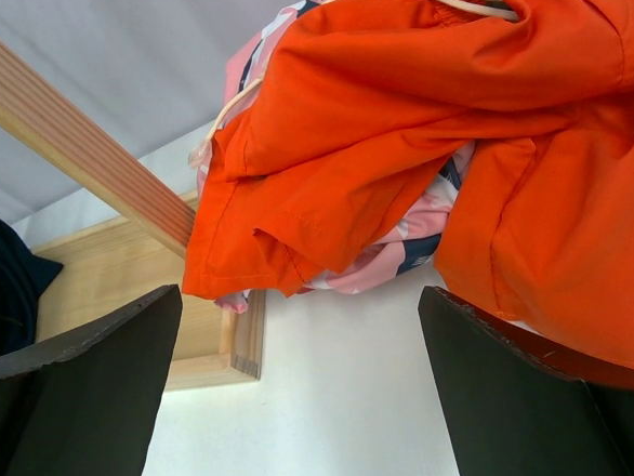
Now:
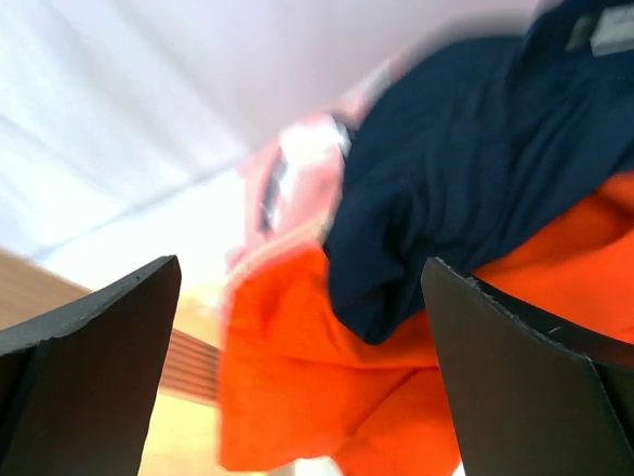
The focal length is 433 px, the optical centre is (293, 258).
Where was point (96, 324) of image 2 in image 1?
on the gripper
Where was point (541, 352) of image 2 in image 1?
on the gripper
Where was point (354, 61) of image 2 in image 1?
out of view
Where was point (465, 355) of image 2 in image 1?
on the gripper
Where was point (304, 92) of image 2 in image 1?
out of view
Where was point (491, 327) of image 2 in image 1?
on the gripper
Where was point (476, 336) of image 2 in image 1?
on the gripper
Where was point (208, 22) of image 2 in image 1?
out of view
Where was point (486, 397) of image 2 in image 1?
on the gripper
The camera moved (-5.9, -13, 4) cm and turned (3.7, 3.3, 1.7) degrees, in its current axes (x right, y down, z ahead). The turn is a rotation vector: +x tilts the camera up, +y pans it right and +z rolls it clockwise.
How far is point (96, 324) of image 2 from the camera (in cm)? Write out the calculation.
In image 1: it moves with the camera, so can't triangulate
Depth ~ 9.0 cm
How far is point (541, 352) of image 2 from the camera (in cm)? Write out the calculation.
In image 1: it moves with the camera, so can't triangulate
Depth ~ 7.5 cm
